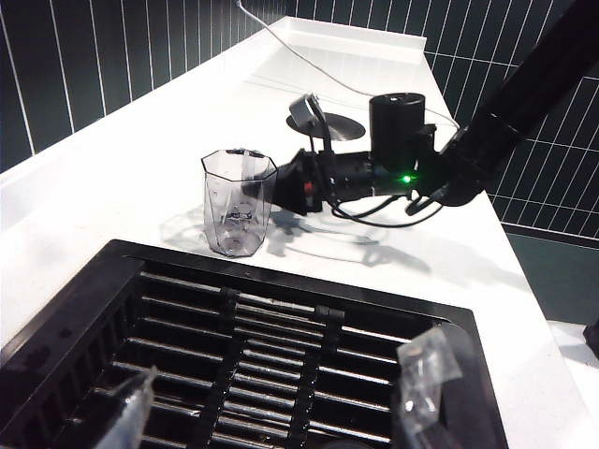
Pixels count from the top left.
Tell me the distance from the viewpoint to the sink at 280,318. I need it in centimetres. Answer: 43.7 cm
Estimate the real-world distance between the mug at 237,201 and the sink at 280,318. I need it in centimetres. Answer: 12.9 cm
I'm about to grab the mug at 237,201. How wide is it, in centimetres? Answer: 7.0 cm
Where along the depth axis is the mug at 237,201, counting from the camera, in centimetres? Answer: 43.8 cm
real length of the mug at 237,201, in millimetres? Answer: 121 mm
